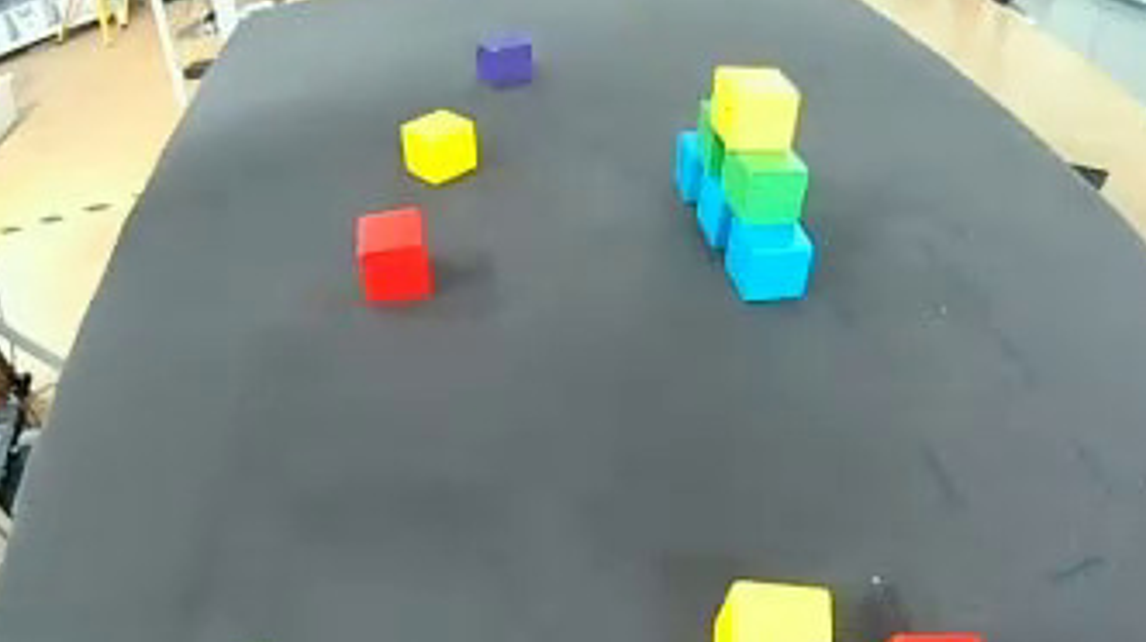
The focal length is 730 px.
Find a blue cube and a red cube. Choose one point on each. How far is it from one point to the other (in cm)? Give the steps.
Blue cube: at (771, 257), depth ≈ 31.4 cm
Red cube: at (388, 239), depth ≈ 31.4 cm
Gap in the image plane ≈ 17.1 cm
Depth gap = 31.4 - 31.4 = 0.0 cm
Total distance = √(gap in the image plane² + depth gap²) = √(17.1² + 0.0²) = 17.1 cm
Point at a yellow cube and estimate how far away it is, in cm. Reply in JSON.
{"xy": [771, 626], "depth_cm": 19.3}
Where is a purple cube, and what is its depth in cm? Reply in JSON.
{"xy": [502, 60], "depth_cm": 47.5}
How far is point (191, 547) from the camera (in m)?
0.243
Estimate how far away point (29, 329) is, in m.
1.459
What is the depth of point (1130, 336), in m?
0.321
